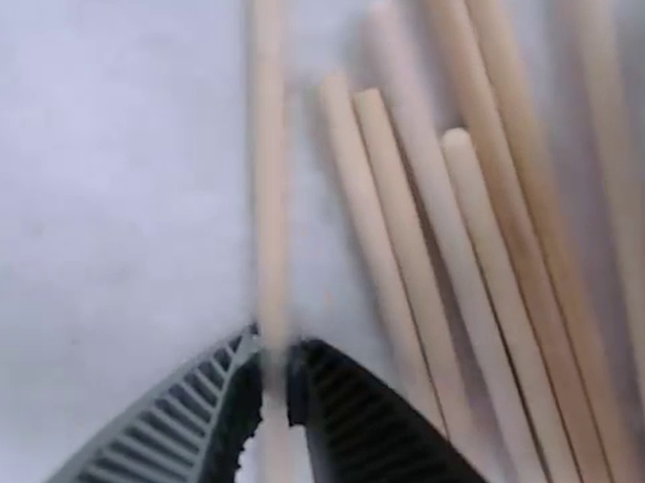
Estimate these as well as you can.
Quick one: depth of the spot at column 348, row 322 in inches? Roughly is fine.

5

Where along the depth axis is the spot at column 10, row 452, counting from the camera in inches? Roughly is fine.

5

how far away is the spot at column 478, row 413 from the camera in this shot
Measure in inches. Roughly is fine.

5

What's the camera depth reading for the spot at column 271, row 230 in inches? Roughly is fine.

4

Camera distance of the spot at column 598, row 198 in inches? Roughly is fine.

4

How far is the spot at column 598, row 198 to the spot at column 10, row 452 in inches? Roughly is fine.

5

